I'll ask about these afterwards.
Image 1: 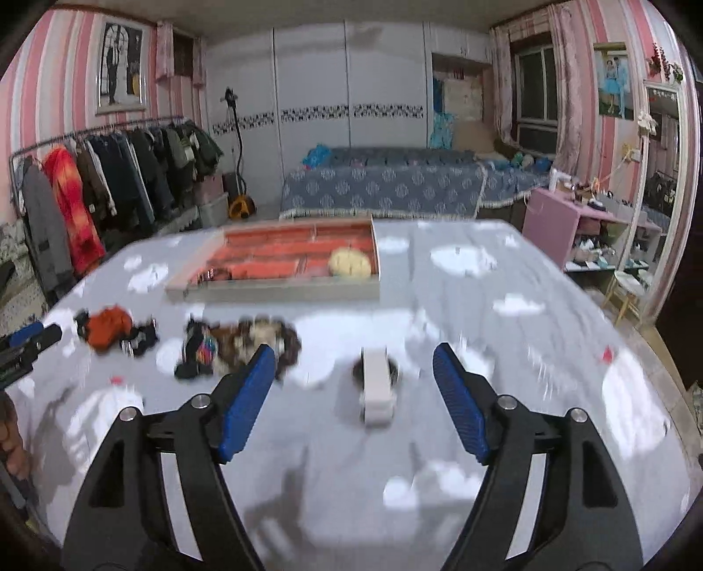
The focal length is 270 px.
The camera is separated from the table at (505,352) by 0.25 m.
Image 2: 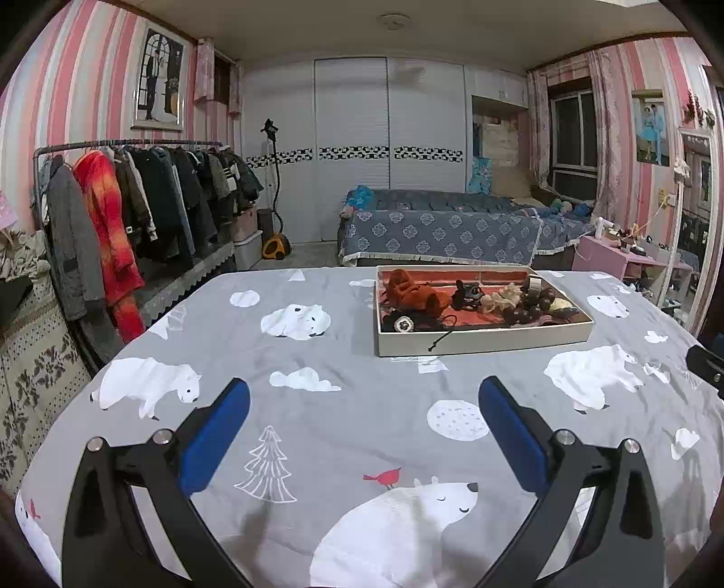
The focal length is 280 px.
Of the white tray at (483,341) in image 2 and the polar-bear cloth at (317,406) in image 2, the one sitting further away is the white tray.
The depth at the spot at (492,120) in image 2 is 3.03 m.
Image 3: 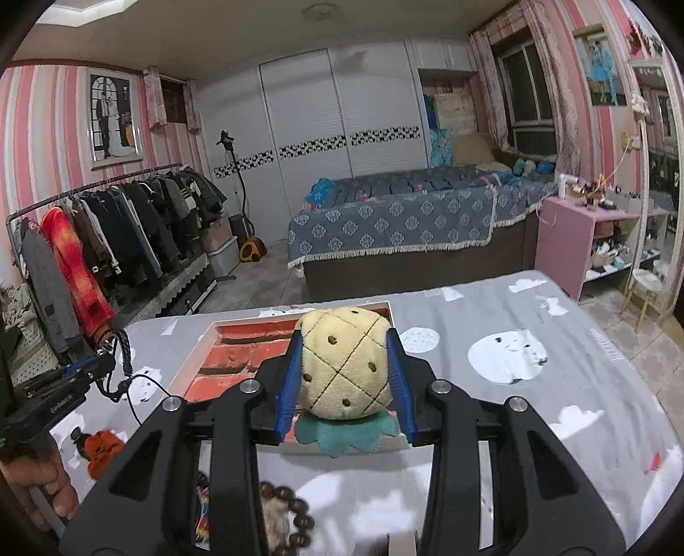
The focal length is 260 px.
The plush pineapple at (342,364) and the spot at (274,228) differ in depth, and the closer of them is the plush pineapple at (342,364).
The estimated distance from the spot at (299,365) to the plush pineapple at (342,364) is 0.02 m.
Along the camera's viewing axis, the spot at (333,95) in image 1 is 2.85 m out.
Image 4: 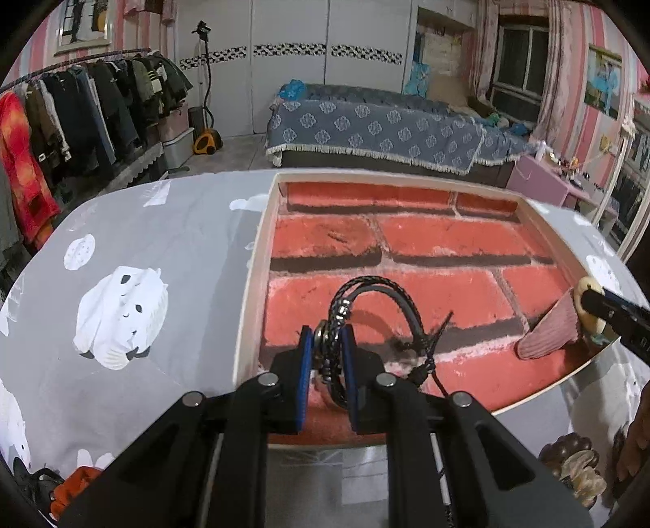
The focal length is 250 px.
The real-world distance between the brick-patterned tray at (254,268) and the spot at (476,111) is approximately 3.53 m.
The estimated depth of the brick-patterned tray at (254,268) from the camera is 0.15 m.
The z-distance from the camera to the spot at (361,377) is 0.08 m.
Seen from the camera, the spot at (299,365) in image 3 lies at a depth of 0.10 m.
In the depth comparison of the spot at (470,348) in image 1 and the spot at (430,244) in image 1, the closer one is the spot at (470,348) in image 1.
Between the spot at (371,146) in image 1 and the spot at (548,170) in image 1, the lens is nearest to the spot at (548,170) in image 1.
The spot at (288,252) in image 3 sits 1.53 m from the camera.
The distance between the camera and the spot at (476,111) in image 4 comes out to 2.30 m.
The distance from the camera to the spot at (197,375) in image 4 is 0.13 m.
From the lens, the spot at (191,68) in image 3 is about 2.19 m away.
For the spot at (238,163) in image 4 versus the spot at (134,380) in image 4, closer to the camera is the spot at (134,380) in image 4.
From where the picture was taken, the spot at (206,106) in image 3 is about 2.78 m away.
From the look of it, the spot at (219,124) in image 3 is 2.92 m from the camera.
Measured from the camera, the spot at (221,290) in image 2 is 0.51 m away.
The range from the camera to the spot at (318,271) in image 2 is 0.60 m.
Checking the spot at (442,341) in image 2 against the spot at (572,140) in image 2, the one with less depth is the spot at (442,341) in image 2.
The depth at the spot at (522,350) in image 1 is 0.24 m.
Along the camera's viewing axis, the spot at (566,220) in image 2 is 1.55 m out.
